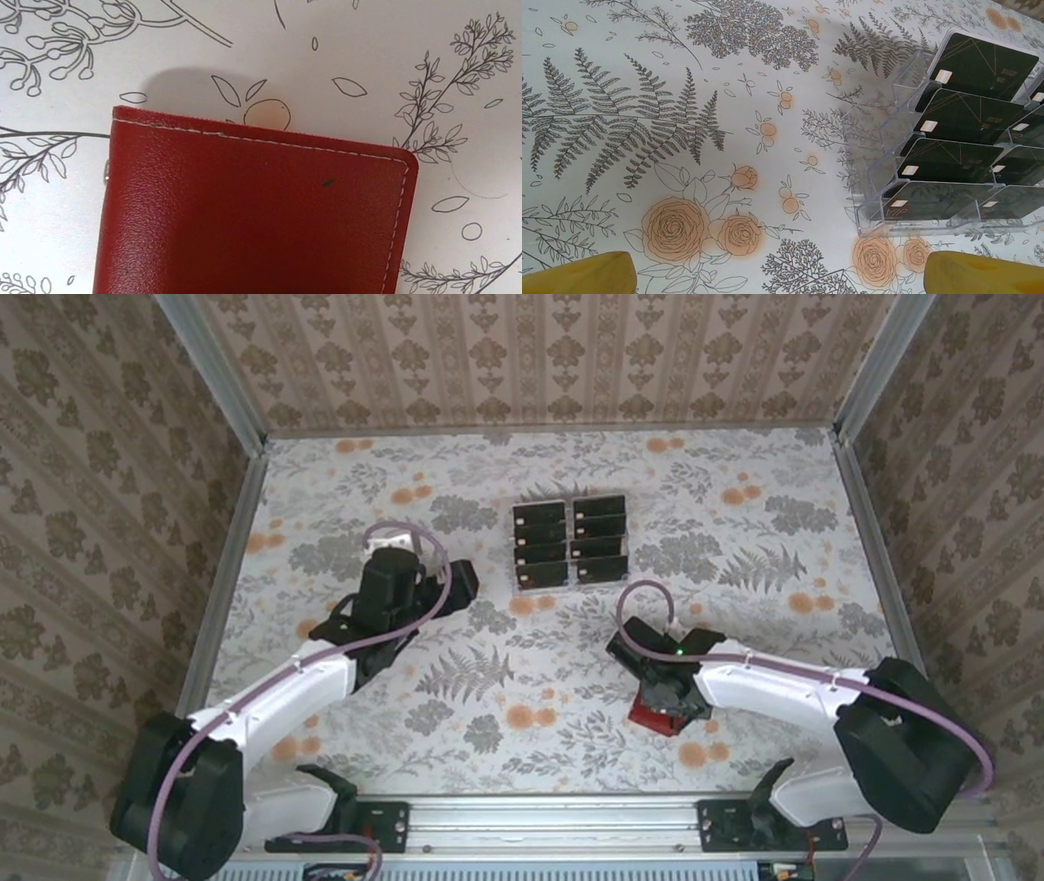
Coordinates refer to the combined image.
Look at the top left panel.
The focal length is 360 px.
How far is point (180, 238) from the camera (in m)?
0.086
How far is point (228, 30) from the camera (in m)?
0.093
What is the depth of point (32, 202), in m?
0.094
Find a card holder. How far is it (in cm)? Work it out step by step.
Pixel: (257, 217)
Edges: (99, 240), (395, 285)
Size in the image = √((395 - 99)² + (285 - 240)²) = 299 px
Physical size ≈ 7.5 cm
Depth = focal length · physical size / size in the image = 360 · 7.5 / 299 = 9.0 cm
